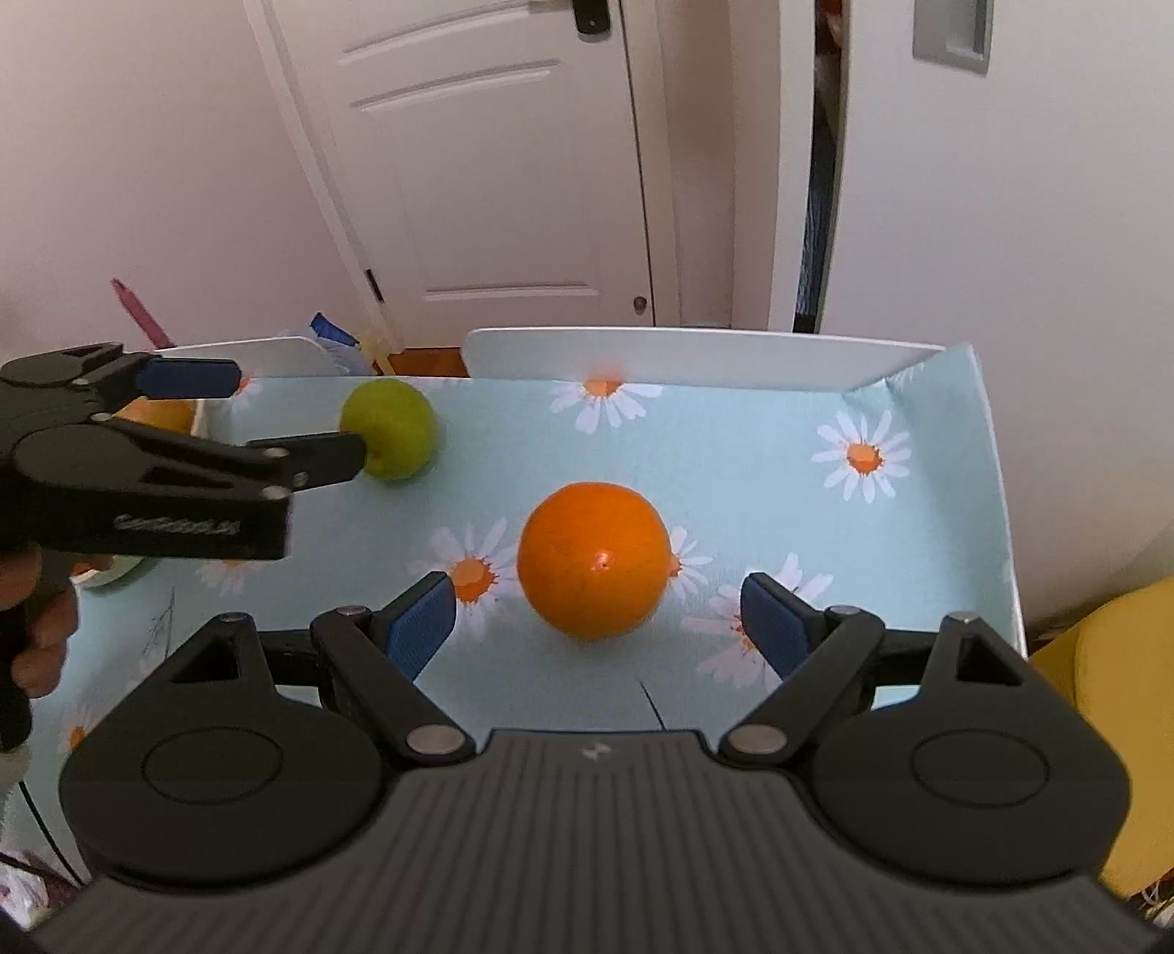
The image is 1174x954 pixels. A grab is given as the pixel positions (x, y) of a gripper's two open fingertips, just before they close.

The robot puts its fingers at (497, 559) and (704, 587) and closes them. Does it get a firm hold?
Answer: Yes

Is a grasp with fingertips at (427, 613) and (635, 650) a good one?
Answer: No

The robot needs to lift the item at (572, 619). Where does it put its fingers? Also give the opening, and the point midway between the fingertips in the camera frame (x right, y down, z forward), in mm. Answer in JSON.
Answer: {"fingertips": [[501, 601], [693, 543]], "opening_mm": 81, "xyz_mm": [2, 49, 217]}

